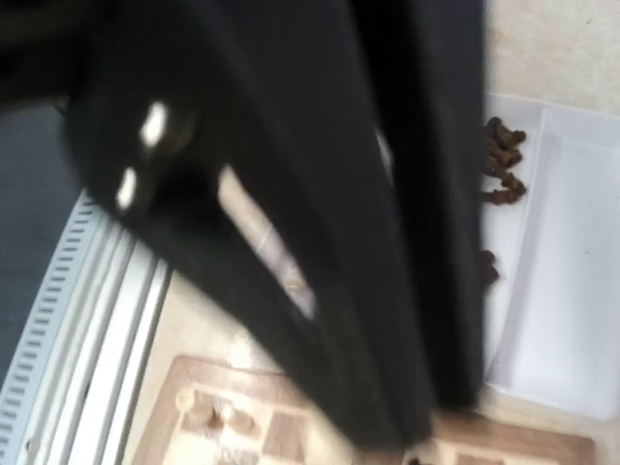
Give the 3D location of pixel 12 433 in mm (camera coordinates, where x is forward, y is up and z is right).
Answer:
(351, -163, -239)

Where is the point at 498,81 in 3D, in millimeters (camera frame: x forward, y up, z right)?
(481, 156, 200)

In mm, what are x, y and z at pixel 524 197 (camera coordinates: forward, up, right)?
(393, 30, 184)

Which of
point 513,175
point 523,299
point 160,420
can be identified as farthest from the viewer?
point 513,175

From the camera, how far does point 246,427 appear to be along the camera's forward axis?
11.91 inches

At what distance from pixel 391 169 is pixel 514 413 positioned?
283mm

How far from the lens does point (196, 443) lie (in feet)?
1.004

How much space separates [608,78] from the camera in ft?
1.505

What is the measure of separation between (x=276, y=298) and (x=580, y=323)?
0.320m

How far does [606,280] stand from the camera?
33.9 cm

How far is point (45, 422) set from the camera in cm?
35.3

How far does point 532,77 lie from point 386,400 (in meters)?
0.502

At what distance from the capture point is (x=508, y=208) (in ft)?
1.279

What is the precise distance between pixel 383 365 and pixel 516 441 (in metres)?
0.259

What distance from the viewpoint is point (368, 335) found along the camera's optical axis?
0.065m

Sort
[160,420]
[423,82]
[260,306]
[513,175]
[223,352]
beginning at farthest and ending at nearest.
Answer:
[513,175] > [223,352] > [160,420] > [260,306] > [423,82]

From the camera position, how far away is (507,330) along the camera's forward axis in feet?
1.093

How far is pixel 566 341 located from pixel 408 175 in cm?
31.8

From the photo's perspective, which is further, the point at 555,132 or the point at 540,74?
the point at 540,74

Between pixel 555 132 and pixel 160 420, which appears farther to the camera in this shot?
pixel 555 132

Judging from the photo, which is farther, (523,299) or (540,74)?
(540,74)

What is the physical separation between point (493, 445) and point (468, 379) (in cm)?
24.5

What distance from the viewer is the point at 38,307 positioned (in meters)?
0.418
